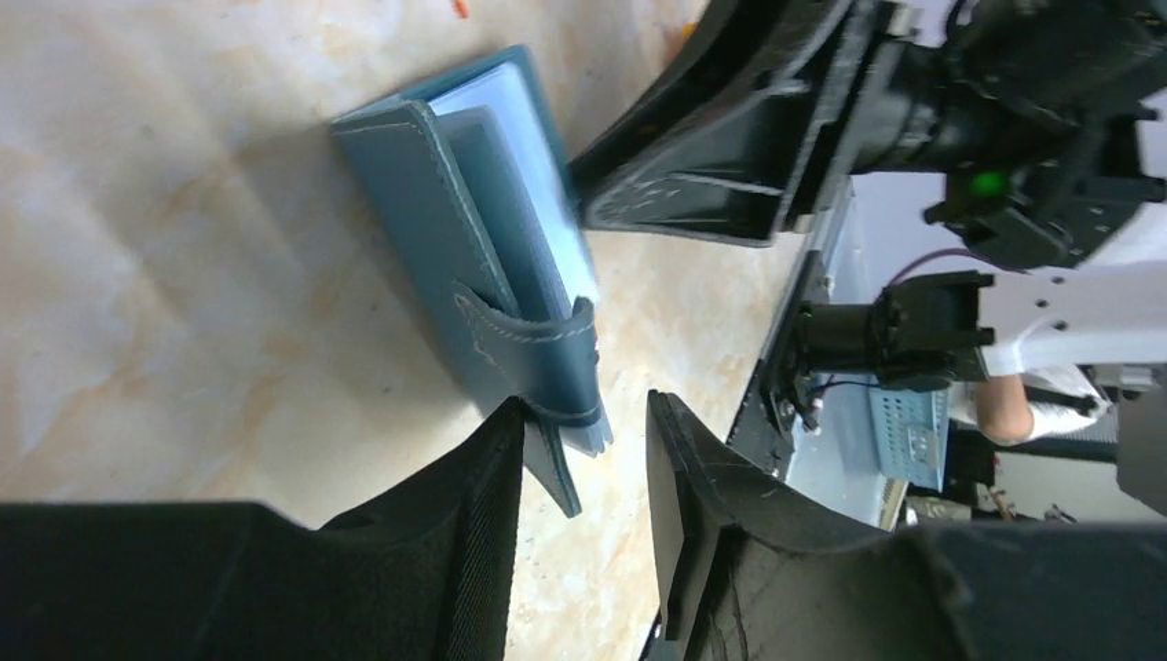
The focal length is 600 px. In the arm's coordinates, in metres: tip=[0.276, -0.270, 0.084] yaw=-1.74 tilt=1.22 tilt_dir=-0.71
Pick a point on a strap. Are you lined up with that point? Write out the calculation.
Strap: at (544, 346)
Spot straight below the gripper: (587, 407)
Error right in the picture ≈ -0.017 m
Error up in the picture ≈ 0.015 m
Picture right, in the arm's axes = (cos(yaw), sin(yaw)) = (cos(-1.74), sin(-1.74)) = (-0.168, -0.986)
Picture up, in the arm's axes = (-sin(yaw), cos(yaw)) = (0.986, -0.168)
Move = error right × picture right + error up × picture up = -0.017 × (-0.168, -0.986) + 0.015 × (0.986, -0.168) = (0.018, 0.014) m
Target = tip + move = (0.276, -0.270) + (0.018, 0.014) = (0.294, -0.256) m
Length of the move = √(0.018² + 0.014²) = 0.023 m
Lined up (within 0.02 m)? 0.023 ≥ 0.02, so no
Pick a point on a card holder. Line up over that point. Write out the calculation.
Card holder: at (442, 207)
Spot straight below the gripper: (587, 407)
Error right in the picture ≈ -0.022 m
Error up in the picture ≈ 0.051 m
Picture right, in the arm's axes = (cos(yaw), sin(yaw)) = (cos(-1.74), sin(-1.74)) = (-0.168, -0.986)
Picture up, in the arm's axes = (-sin(yaw), cos(yaw)) = (0.986, -0.168)
Move = error right × picture right + error up × picture up = -0.022 × (-0.168, -0.986) + 0.051 × (0.986, -0.168) = (0.054, 0.013) m
Target = tip + move = (0.276, -0.270) + (0.054, 0.013) = (0.330, -0.257) m
Length of the move = √(0.054² + 0.013²) = 0.056 m
Already lined up (within 0.02 m)? 0.056 ≥ 0.02, so no
